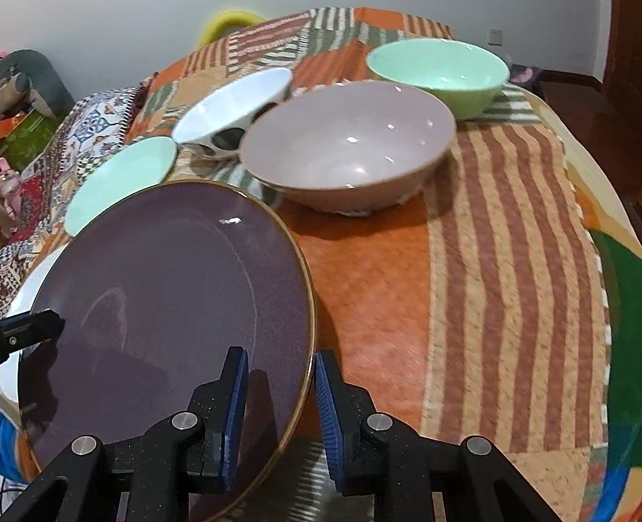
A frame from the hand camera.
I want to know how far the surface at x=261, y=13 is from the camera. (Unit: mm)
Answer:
The camera is 1136mm from the surface at x=261, y=13.
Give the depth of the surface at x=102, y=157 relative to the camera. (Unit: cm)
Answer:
Close to 59.4cm.
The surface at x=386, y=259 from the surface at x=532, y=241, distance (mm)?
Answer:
102mm
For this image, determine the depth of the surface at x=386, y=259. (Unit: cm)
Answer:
About 19.5cm from the camera.
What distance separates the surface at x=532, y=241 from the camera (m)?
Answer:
0.185m, roughly.
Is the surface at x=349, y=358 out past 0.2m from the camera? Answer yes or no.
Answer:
no
